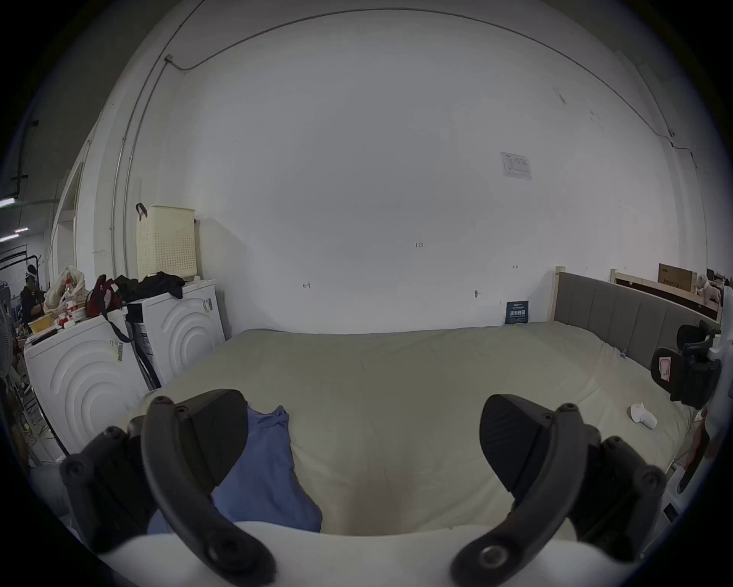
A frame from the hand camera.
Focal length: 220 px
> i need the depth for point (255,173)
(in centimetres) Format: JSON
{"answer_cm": 108.9}
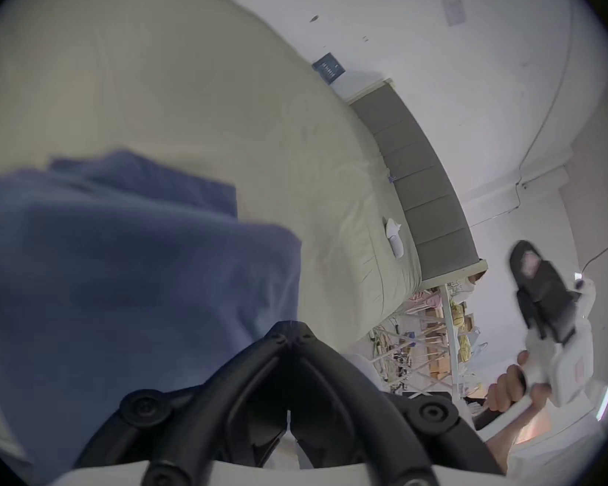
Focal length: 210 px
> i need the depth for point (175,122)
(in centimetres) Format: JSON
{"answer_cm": 14.0}
